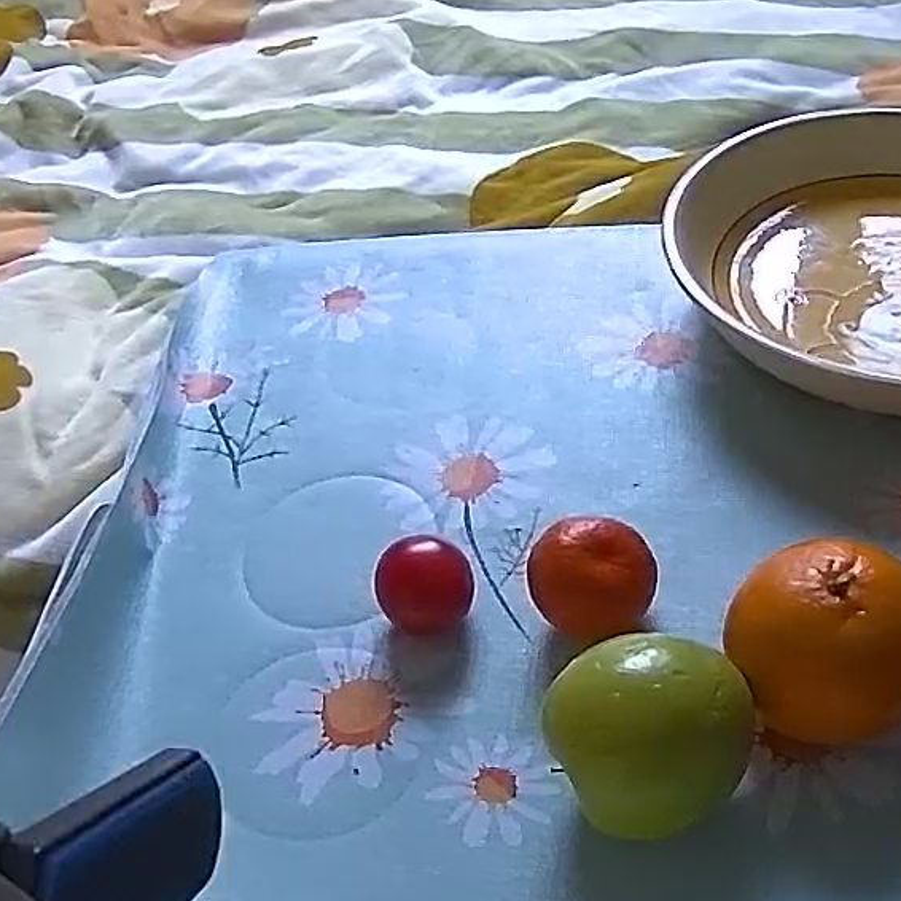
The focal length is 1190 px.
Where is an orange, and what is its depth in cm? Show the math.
Location: (826, 624)
Endpoints: (787, 547), (885, 730)
Apparent size = sqrt((885 - 787)**2 + (730 - 547)**2) = 208 px
Physical size ~ 5.6 cm
Distance = focal length * physical size / apparent size = 1190 * 5.6 / 208 = 32.0 cm
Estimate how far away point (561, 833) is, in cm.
31.6
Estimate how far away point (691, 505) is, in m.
0.400
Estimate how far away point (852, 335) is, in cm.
44.4
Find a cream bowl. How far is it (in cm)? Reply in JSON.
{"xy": [764, 164], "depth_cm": 50.6}
